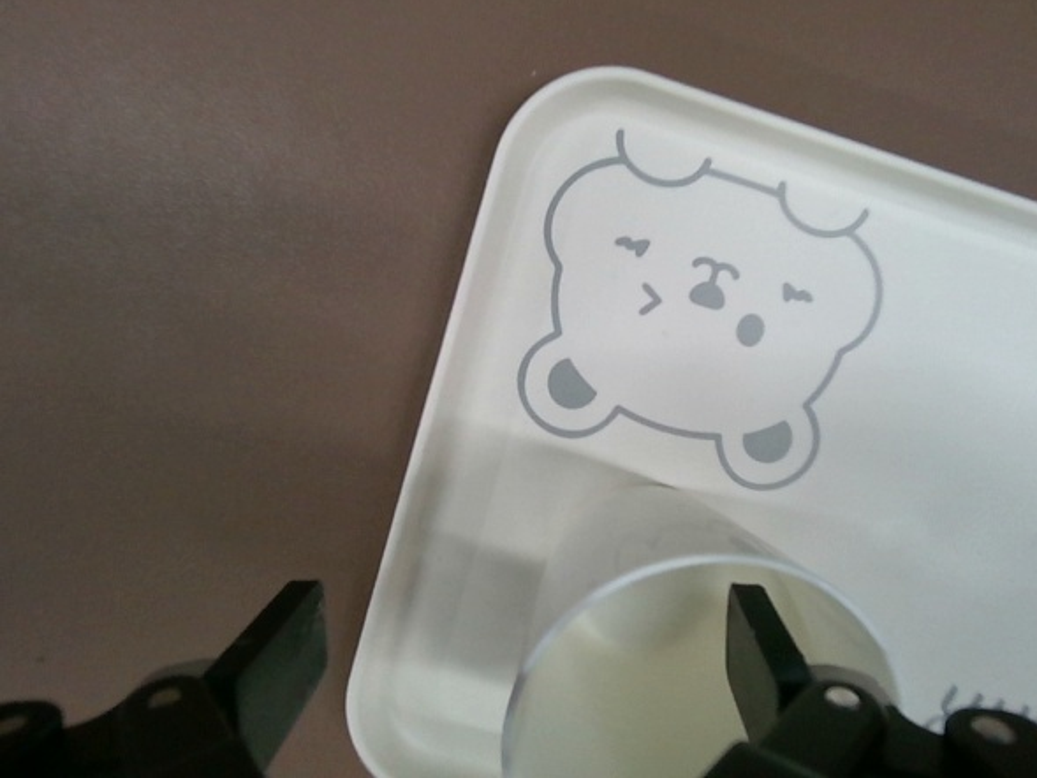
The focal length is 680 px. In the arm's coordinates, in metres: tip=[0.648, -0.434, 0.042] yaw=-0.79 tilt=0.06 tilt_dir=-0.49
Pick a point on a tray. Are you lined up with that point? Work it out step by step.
Tray: at (749, 310)
Where the gripper would land: (526, 621)
Gap right in the picture ~ 0.068 m
Gap up in the picture ~ 0.074 m
Picture right, in the arm's axes = (cos(yaw), sin(yaw)) = (cos(-0.79), sin(-0.79)) = (0.704, -0.710)
Picture up, in the arm's axes = (-sin(yaw), cos(yaw)) = (0.710, 0.704)
Move = gap right * picture right + gap up * picture up = 0.068 * (0.704, -0.710) + 0.074 * (0.710, 0.704) = (0.100, 0.004) m
New position = tip + move = (0.648, -0.434) + (0.100, 0.004) = (0.748, -0.430) m
Length of the move = sqrt(0.100**2 + 0.004**2) = 0.100 m
Lined up (within 0.02 m)? 0.100 >= 0.02, so no
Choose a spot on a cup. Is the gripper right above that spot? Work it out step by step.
Cup: at (620, 694)
Where the gripper would land: (526, 621)
Gap right in the picture ~ 0.026 m
Gap up in the picture ~ -0.032 m
Picture right, in the arm's axes = (cos(yaw), sin(yaw)) = (cos(-0.79), sin(-0.79)) = (0.704, -0.710)
Picture up, in the arm's axes = (-sin(yaw), cos(yaw)) = (0.710, 0.704)
Move = gap right * picture right + gap up * picture up = 0.026 * (0.704, -0.710) + (-0.032) * (0.710, 0.704) = (-0.004, -0.041) m
New position = tip + move = (0.648, -0.434) + (-0.004, -0.041) = (0.644, -0.475) m
Length of the move = sqrt((-0.004)**2 + (-0.041)**2) = 0.041 m
Lined up (within 0.02 m)? 0.041 >= 0.02, so no
